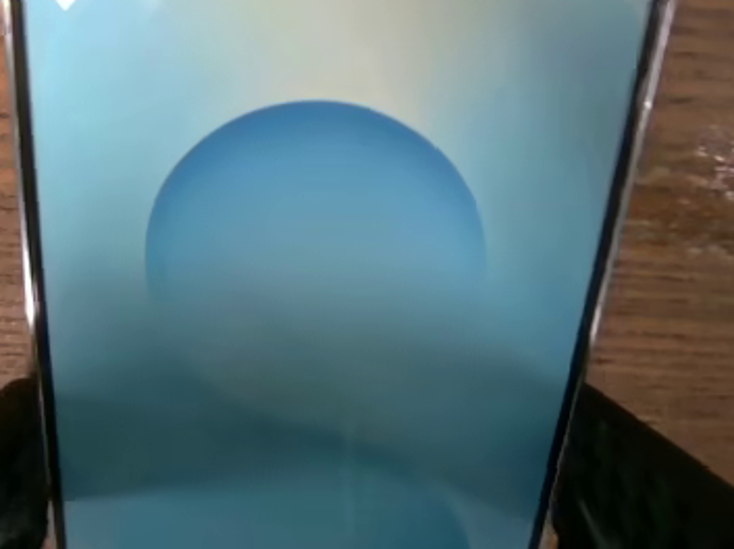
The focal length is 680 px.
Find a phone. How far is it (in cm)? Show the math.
Position in the image: (337, 30)
Edges: (21, 189), (626, 189)
Size in the image = 626 - 21 = 605 px
True size ≈ 7.0 cm
Distance from the camera = focal length * true size / size in the image = 680 * 7.0 / 605 = 7.9 cm
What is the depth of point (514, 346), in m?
0.084
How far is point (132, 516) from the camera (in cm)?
9.2
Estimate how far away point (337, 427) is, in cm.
8.8
